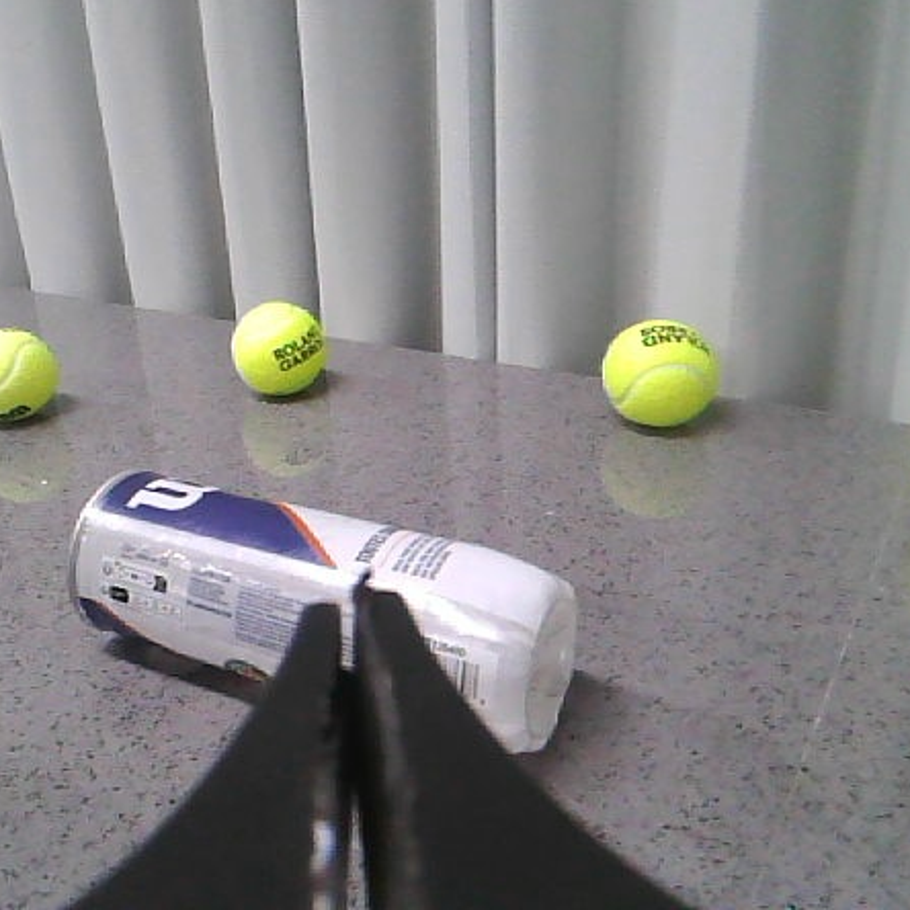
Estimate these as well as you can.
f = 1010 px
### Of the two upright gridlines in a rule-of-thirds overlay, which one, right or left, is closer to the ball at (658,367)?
right

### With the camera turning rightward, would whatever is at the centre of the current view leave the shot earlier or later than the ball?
earlier

